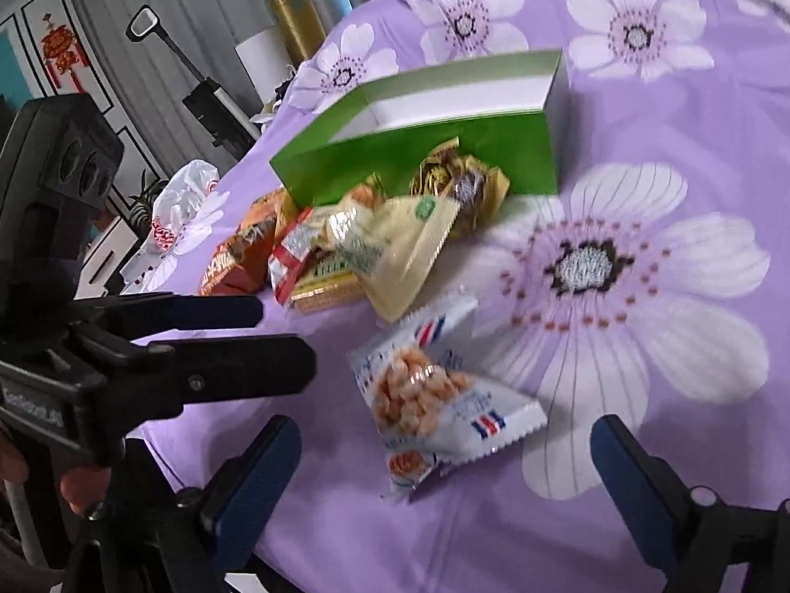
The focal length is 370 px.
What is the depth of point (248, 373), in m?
0.087
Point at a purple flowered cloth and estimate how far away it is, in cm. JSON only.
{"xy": [722, 279], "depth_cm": 17.3}
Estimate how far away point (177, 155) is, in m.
1.635
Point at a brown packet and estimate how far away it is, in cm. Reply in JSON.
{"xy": [453, 175], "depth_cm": 22.8}
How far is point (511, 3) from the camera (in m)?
0.450
